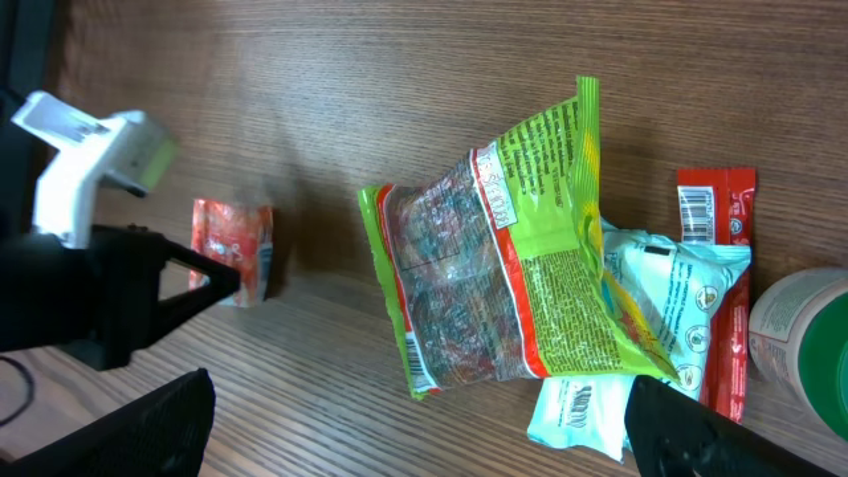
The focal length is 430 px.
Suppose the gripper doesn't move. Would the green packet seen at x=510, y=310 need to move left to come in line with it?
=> yes
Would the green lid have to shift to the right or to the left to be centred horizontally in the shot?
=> left
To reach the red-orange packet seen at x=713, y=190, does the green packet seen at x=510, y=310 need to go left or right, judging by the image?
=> right
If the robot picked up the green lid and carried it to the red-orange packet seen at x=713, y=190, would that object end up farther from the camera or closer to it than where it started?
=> farther
